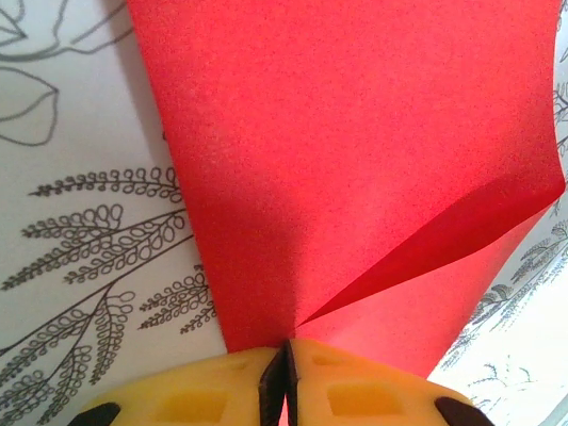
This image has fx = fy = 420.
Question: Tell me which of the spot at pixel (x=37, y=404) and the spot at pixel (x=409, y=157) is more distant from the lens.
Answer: The spot at pixel (x=409, y=157).

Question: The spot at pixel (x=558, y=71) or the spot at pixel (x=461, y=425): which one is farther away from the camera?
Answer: The spot at pixel (x=558, y=71).

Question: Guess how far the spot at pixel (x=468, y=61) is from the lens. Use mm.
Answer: ~90 millimeters.

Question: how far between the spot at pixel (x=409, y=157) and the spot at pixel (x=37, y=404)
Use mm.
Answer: ~83 millimeters.

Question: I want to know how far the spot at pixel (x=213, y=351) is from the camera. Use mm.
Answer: ~81 millimeters.

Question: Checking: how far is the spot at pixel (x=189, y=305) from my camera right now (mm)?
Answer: ~73 millimeters.

